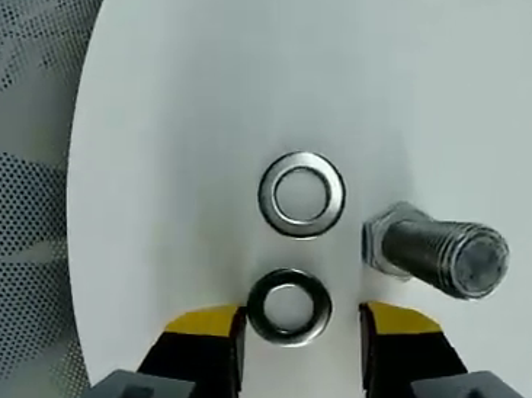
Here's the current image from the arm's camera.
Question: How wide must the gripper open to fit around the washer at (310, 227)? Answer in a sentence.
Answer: My estimate is 1.5 inches.

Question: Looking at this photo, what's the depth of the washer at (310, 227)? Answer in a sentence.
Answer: I'd estimate 5.1 inches.

